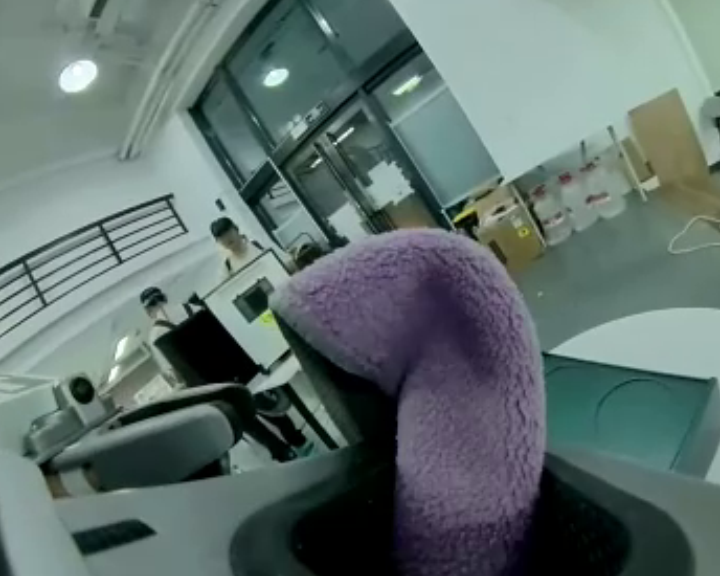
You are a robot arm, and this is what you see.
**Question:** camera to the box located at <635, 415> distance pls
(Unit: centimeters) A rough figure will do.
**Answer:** 21 cm

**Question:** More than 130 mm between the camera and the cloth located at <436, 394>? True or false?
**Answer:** false

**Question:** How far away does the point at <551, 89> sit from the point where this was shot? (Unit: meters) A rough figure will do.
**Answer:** 2.32 m

